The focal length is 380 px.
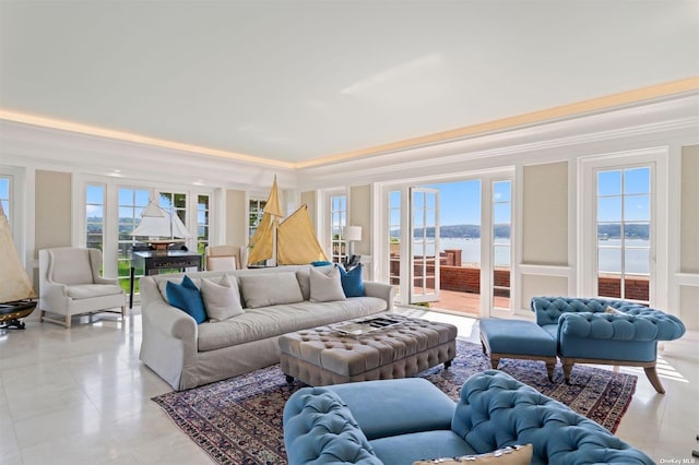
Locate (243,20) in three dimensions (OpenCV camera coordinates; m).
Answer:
(-0.66, -1.32, 2.35)

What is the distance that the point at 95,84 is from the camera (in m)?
3.34

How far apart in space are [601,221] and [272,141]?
4.23 m

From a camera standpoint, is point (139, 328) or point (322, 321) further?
point (139, 328)

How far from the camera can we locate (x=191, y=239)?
252 inches

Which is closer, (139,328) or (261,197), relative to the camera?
(139,328)

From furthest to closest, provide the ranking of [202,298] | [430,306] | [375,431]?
1. [430,306]
2. [202,298]
3. [375,431]

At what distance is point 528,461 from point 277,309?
2.97 m

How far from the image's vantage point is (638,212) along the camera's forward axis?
398cm

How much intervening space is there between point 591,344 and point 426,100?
2538 millimetres

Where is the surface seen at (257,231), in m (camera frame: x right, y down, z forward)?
(-1.41, -0.01, 5.75)

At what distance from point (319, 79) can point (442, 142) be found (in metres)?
2.32

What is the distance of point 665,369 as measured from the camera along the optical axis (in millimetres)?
3273

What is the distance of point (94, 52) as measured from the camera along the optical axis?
2754 mm

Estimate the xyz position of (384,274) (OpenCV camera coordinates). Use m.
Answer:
(0.59, 0.70, 6.31)

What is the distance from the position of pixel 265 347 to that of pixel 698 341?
157 inches

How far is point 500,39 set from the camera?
100 inches

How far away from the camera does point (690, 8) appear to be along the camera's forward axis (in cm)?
222

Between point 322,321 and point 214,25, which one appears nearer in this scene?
point 214,25

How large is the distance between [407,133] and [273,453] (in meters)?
4.04

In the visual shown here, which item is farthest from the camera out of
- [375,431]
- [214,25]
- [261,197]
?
[261,197]

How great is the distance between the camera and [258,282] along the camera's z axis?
3.92 meters

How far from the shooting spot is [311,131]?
4.84 m
